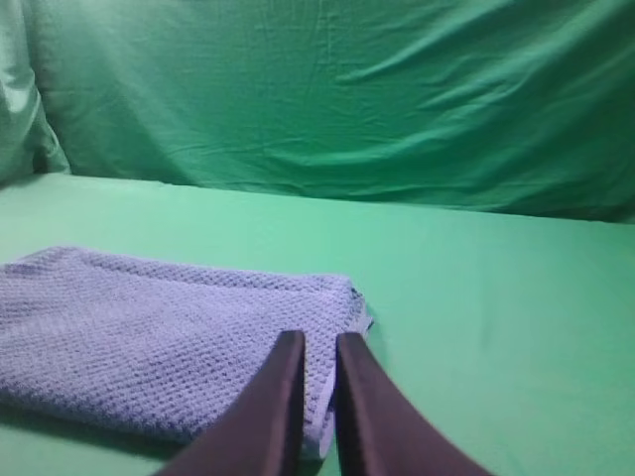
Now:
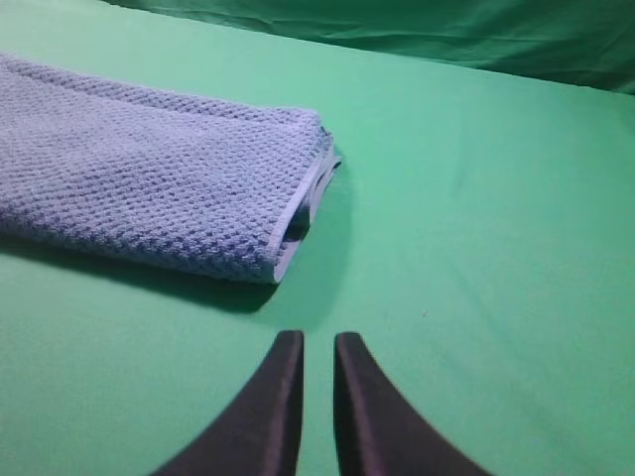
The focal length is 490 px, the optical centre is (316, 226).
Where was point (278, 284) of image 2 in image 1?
[323, 460]
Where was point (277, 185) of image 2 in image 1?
[317, 358]
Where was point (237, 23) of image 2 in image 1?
[272, 188]
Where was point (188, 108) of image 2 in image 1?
[234, 283]
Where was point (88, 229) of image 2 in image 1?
[154, 416]
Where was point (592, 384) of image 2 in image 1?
out of view
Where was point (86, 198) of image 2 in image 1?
[151, 385]
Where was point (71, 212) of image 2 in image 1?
[139, 400]
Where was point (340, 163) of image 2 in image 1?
[373, 323]
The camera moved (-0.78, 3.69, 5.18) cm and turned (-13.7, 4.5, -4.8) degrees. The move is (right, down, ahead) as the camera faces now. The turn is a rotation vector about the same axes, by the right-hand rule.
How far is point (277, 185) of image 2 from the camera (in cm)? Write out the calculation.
Match in image 1: (317, 358)
Lens distortion: small
Corrected for the turn = (317, 358) rotated by (13.7, -4.5, 4.8) degrees = (273, 236)
Parallax in y = 236 - 185 = 51 px
Pixels from centre = 236 - 226 = 10 px
Depth = (focal length * move down - pixels from centre * move ahead) / parallax = (490 * 3.69 - 10 * 5.18) / 51 = (1808.1 - 51.8) / 51 = 1756.3 / 51 = 34.4 cm
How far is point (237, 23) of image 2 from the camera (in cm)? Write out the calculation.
Match in image 1: (272, 188)
Lens distortion: small
Corrected for the turn = (272, 188) rotated by (13.7, -4.5, 4.8) degrees = (238, 59)
Parallax in y = 59 - 23 = 36 px
Pixels from centre = 59 - 226 = -167 px
Depth = (focal length * move down - pixels from centre * move ahead) / parallax = (490 * 3.69 - (-167) * 5.18) / 36 = (1808.1 - (-865.06)) / 36 = 2673.16 / 36 = 74.3 cm
